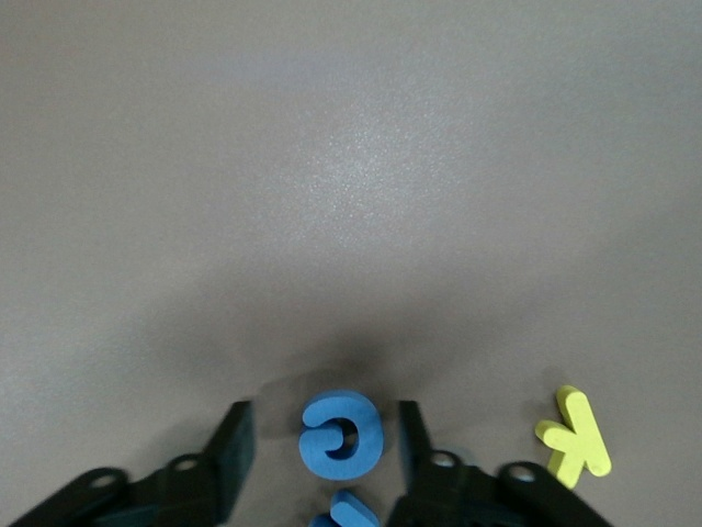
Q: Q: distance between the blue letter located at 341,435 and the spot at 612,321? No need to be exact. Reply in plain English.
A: Just about 0.11 m.
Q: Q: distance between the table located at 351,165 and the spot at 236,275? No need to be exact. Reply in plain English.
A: Just about 0.06 m.
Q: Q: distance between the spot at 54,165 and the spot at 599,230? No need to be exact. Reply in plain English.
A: Just about 0.20 m.
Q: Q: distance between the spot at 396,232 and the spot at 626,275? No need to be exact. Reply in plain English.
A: Just about 0.09 m.
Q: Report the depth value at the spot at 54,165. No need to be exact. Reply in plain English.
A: The camera is 0.15 m from the spot at 54,165.
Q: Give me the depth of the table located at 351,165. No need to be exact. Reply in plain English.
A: Maybe 0.15 m.
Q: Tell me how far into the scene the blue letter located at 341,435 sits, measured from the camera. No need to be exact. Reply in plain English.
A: I'd estimate 0.15 m.
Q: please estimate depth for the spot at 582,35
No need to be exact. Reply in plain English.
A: Its depth is about 0.15 m.
